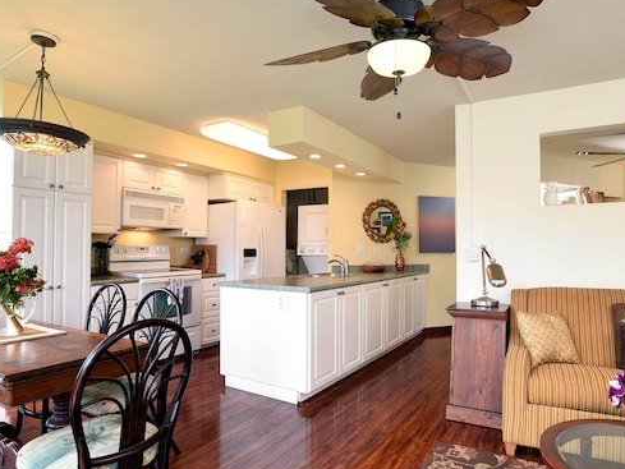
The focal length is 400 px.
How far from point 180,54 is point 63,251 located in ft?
6.43

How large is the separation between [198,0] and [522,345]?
2786 mm

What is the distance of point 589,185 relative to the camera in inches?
179

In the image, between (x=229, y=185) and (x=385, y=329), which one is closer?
(x=385, y=329)

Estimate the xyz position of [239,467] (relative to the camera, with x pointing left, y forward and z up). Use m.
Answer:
(0.39, 2.17, -1.26)

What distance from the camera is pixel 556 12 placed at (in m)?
2.09

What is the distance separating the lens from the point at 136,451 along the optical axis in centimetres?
145

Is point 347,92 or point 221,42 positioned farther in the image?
point 347,92

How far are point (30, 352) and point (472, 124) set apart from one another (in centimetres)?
341

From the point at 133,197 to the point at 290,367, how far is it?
2575 mm

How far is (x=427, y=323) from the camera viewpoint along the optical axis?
5.75 metres

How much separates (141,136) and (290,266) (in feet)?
9.48

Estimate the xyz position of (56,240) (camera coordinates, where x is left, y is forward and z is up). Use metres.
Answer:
(2.10, 3.44, -0.06)

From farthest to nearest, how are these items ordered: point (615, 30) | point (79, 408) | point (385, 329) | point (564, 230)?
point (385, 329), point (564, 230), point (615, 30), point (79, 408)

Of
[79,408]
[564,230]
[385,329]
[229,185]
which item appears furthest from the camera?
[229,185]

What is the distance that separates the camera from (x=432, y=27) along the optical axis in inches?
65.7

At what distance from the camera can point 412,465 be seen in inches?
85.1

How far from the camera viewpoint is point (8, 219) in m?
3.18

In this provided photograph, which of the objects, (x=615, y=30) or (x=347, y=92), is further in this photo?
(x=347, y=92)

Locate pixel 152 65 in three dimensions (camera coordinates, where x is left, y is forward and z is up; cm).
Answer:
(109, 287, 116)

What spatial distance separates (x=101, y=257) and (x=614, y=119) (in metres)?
4.82

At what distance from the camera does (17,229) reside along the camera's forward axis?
10.4ft

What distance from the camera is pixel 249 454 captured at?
2311mm
